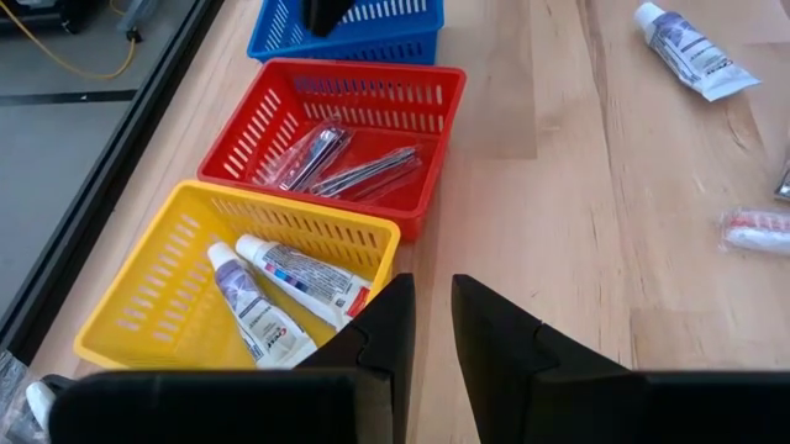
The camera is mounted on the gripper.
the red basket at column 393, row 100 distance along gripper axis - 204 millimetres
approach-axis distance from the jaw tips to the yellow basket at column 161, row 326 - 114 millimetres
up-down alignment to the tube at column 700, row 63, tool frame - up by 67 millimetres
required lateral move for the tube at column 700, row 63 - right
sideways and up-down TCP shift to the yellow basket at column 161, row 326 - left by 159 millimetres, down by 88 millimetres
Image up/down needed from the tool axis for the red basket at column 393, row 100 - up
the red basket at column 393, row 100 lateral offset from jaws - left by 15 millimetres
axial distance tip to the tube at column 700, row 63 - 199 millimetres
